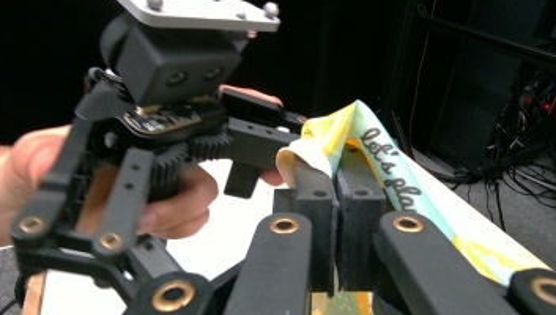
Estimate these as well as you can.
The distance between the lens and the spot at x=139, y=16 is 5.0 inches.
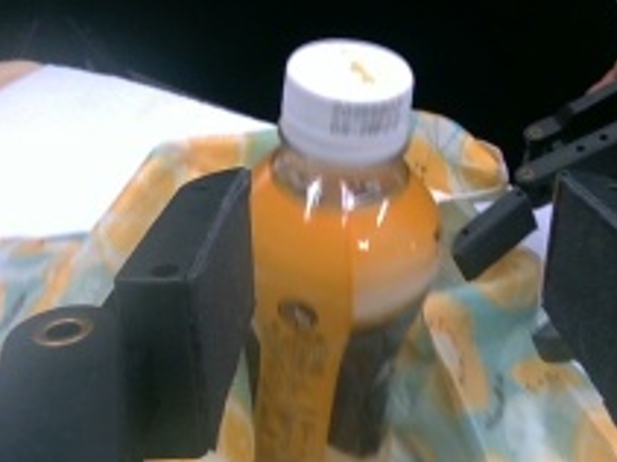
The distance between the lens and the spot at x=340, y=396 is 7.2 inches.
